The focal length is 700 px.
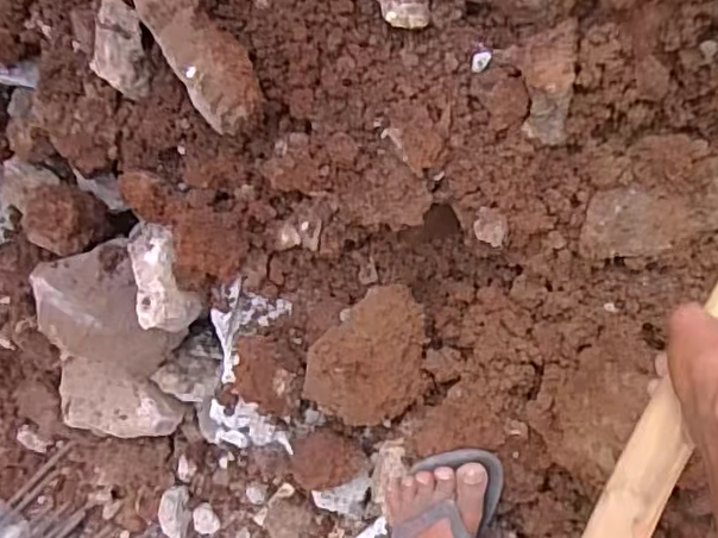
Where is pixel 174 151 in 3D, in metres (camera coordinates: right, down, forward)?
(-0.212, -0.134, 0.838)

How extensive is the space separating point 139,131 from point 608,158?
51.0 centimetres

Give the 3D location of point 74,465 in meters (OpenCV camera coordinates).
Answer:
(-0.450, 0.314, 1.120)

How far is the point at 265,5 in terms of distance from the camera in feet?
2.441

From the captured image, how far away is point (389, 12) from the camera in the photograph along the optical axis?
0.695 metres

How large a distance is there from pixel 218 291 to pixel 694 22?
22.09 inches

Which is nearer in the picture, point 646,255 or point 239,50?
point 646,255

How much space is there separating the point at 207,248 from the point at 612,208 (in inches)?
16.64

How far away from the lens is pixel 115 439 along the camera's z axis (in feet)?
3.367

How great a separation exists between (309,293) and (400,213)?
0.173 m

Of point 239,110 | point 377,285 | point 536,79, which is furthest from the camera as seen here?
point 377,285

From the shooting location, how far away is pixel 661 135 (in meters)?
0.675

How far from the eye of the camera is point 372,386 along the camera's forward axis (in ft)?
2.473

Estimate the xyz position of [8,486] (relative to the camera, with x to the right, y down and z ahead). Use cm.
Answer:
(-56.2, 35.1, 114.1)

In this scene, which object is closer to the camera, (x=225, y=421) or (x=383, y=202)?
(x=383, y=202)

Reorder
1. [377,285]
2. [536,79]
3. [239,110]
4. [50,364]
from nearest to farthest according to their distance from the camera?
[536,79], [239,110], [377,285], [50,364]

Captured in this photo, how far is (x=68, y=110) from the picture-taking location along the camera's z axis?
84.7cm

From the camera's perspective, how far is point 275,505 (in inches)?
39.84

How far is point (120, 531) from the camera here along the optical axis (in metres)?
1.078

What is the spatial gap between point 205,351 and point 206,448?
17.6cm

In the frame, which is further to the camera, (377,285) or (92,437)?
(92,437)

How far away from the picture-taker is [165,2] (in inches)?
28.23

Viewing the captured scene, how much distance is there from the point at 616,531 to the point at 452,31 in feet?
1.599
